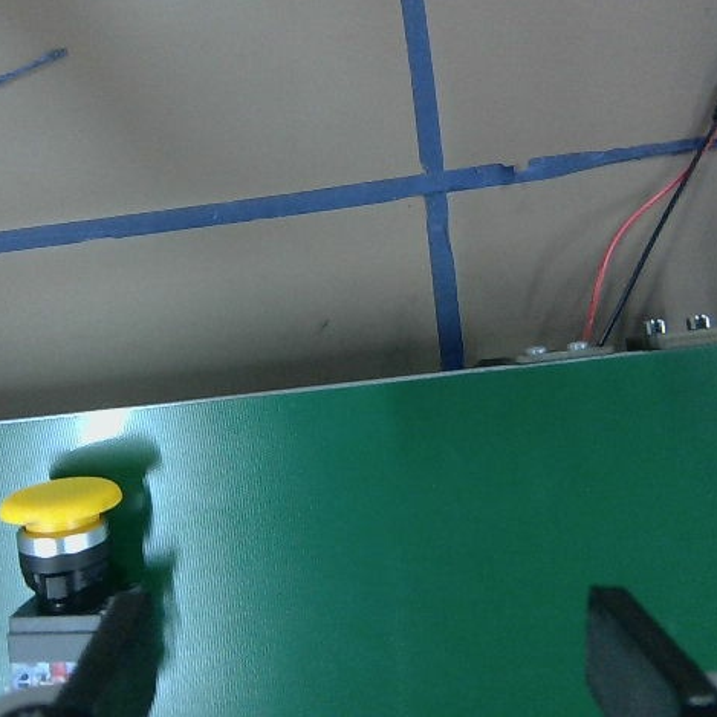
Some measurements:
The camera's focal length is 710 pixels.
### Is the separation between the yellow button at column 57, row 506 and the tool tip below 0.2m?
yes

